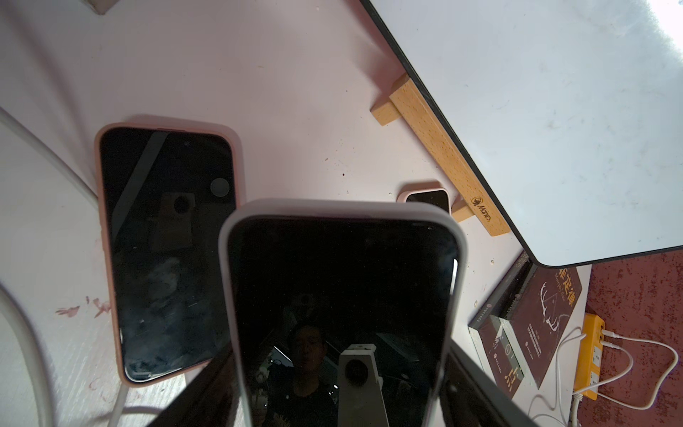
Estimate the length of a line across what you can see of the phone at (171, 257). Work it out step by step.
Actual span ≈ 14.9 cm
Edges: (162, 129), (180, 372)
Span in pixels = √((180 - 162)² + (372 - 129)²) = 244 px
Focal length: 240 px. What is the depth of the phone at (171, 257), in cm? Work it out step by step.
Distance from the camera = focal length × actual span / span in pixels = 240 × 14.9 / 244 = 14.7 cm
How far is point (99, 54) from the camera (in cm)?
14.7
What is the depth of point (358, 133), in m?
0.24
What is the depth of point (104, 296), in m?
0.15
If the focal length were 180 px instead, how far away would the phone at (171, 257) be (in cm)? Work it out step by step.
Distance from the camera = focal length × actual span / span in pixels = 180 × 14.9 / 244 = 11.0 cm
